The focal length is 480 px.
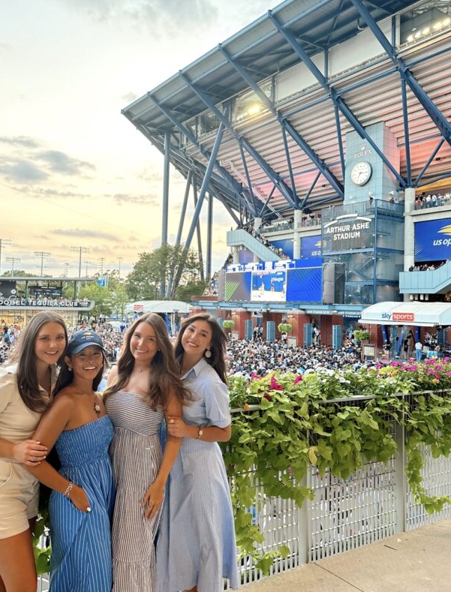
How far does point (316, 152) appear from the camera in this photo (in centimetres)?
3393

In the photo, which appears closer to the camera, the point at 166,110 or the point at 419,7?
the point at 419,7

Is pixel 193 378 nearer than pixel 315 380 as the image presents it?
Yes

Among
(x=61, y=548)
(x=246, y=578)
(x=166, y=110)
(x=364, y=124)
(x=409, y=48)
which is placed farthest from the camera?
(x=166, y=110)

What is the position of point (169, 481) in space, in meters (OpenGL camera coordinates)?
(-0.28, -0.91, -2.39)

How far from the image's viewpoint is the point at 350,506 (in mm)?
3543

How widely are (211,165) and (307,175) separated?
735 cm

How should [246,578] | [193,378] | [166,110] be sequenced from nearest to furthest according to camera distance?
[193,378], [246,578], [166,110]

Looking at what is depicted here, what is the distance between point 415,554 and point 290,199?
35.7m

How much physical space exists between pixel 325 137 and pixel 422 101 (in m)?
7.54

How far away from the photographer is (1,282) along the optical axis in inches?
1678

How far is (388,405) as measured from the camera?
3667 millimetres

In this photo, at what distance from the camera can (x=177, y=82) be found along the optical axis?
3477 centimetres

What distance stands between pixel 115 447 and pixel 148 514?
0.32 m

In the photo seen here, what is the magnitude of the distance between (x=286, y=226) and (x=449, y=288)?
15.4 m

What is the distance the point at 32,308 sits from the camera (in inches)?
1678

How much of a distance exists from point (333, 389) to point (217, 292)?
120 ft

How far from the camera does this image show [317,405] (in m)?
3.24

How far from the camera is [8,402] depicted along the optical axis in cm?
188

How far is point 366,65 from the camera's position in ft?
86.4

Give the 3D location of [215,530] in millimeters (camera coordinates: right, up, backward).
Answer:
(-49, -1140, -2376)

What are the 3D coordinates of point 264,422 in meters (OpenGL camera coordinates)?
(0.23, -0.76, -2.94)

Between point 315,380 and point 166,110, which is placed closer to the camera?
point 315,380
